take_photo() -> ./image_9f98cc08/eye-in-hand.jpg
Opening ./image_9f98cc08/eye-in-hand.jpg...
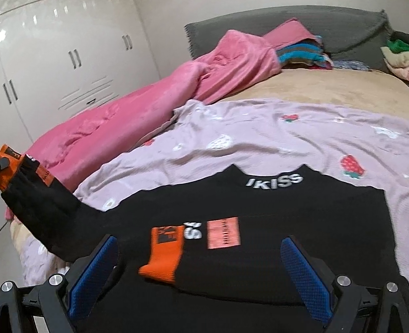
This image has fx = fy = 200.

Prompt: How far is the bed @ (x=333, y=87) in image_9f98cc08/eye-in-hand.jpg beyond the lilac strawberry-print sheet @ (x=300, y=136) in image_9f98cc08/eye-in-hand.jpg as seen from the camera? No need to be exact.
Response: 37 cm

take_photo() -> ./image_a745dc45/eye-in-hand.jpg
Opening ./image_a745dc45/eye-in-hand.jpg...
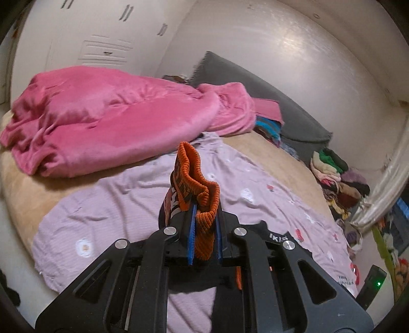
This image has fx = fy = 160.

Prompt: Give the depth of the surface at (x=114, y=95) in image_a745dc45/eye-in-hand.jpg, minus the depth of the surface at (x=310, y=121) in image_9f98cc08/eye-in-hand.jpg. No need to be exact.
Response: -8 cm

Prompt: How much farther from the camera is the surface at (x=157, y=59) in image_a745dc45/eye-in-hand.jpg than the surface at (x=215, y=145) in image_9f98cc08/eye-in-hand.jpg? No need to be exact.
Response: 170 cm

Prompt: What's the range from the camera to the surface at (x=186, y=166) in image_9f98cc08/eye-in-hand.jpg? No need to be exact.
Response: 42 cm

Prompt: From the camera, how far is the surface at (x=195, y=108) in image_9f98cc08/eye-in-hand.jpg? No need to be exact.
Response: 70 cm

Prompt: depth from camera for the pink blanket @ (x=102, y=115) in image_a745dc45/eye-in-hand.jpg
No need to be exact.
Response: 37 cm

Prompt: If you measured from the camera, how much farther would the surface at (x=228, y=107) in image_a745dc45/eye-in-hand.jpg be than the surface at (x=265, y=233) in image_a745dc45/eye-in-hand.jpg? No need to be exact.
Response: 84 cm

